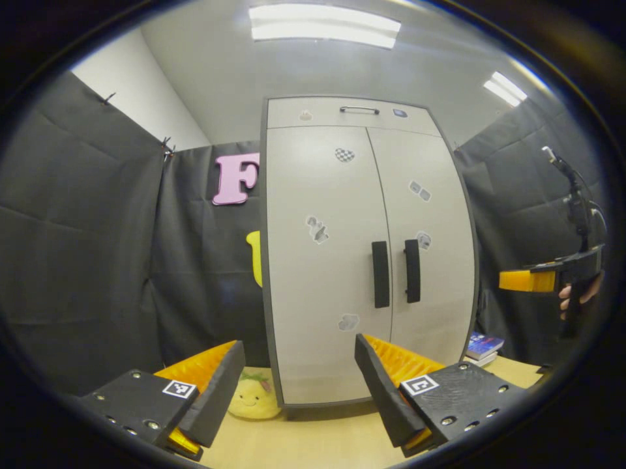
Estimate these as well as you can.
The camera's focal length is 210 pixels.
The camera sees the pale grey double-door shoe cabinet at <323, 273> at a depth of 41 cm.
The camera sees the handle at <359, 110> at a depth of 50 cm.
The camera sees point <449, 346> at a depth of 39 cm.
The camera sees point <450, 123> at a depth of 192 cm.
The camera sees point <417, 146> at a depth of 48 cm.
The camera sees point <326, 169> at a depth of 45 cm.
